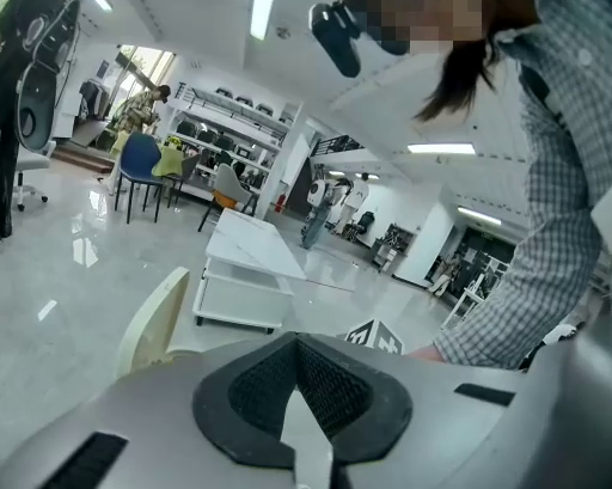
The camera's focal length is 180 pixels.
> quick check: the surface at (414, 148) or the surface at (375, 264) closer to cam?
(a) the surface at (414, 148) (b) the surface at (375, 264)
a
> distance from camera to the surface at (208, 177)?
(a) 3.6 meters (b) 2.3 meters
a
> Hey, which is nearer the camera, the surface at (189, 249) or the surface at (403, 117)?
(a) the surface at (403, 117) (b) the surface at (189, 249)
b
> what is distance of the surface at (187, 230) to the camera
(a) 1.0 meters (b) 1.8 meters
b
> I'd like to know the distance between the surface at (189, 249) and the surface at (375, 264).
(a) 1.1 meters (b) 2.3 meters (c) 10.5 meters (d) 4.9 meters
d
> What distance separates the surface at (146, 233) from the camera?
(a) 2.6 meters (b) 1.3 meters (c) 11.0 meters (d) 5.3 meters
b
